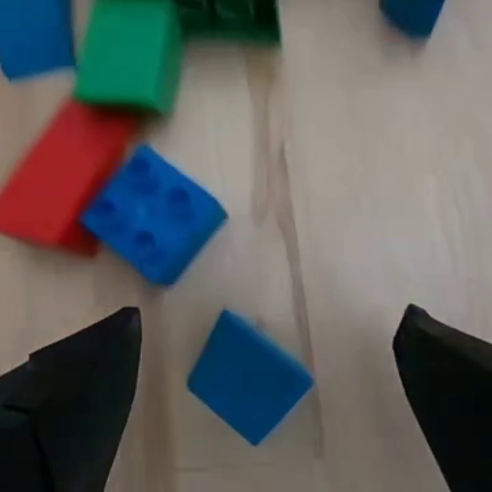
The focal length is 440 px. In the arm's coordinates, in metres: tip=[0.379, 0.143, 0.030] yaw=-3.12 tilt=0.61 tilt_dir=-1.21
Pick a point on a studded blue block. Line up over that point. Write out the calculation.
Studded blue block: at (151, 213)
Spot straight below the gripper: (287, 327)
Gap right in the picture ≈ -0.040 m
Gap up in the picture ≈ 0.034 m
Picture right, in the arm's axes = (cos(yaw), sin(yaw)) = (cos(-3.12), sin(-3.12)) = (-1.000, -0.022)
Picture up, in the arm's axes = (-sin(yaw), cos(yaw)) = (0.022, -1.000)
Move = gap right * picture right + gap up * picture up = -0.040 * (-1.000, -0.022) + 0.034 * (0.022, -1.000) = (0.041, -0.033) m
Target = tip + move = (0.379, 0.143) + (0.041, -0.033) = (0.420, 0.110) m
Distance to move = sqrt(0.041^2 + (-0.033)^2) = 0.053 m
Lined up already (within 0.02 m)? 0.053 >= 0.02, so no
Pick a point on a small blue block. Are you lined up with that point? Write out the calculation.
Small blue block: at (250, 376)
Spot straight below the gripper: (287, 327)
Gap right in the picture ≈ -0.011 m
Gap up in the picture ≈ -0.015 m
Picture right, in the arm's axes = (cos(yaw), sin(yaw)) = (cos(-3.12), sin(-3.12)) = (-1.000, -0.022)
Picture up, in the arm's axes = (-sin(yaw), cos(yaw)) = (0.022, -1.000)
Move = gap right * picture right + gap up * picture up = -0.011 * (-1.000, -0.022) + (-0.015) * (0.022, -1.000) = (0.011, 0.015) m
Target = tip + move = (0.379, 0.143) + (0.011, 0.015) = (0.390, 0.158) m
Distance to move = sqrt(0.011^2 + 0.015^2) = 0.019 m
Lined up (within 0.02 m)? 0.019 < 0.02, so yes
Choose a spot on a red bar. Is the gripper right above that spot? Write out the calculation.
Red bar: at (56, 178)
Spot straight below the gripper: (287, 327)
Gap right in the picture ≈ -0.076 m
Gap up in the picture ≈ 0.049 m
Picture right, in the arm's axes = (cos(yaw), sin(yaw)) = (cos(-3.12), sin(-3.12)) = (-1.000, -0.022)
Picture up, in the arm's axes = (-sin(yaw), cos(yaw)) = (0.022, -1.000)
Move = gap right * picture right + gap up * picture up = -0.076 * (-1.000, -0.022) + 0.049 * (0.022, -1.000) = (0.077, -0.047) m
Target = tip + move = (0.379, 0.143) + (0.077, -0.047) = (0.456, 0.096) m
Distance to move = sqrt(0.077^2 + (-0.047)^2) = 0.090 m
Lined up (within 0.02 m)? 0.090 >= 0.02, so no
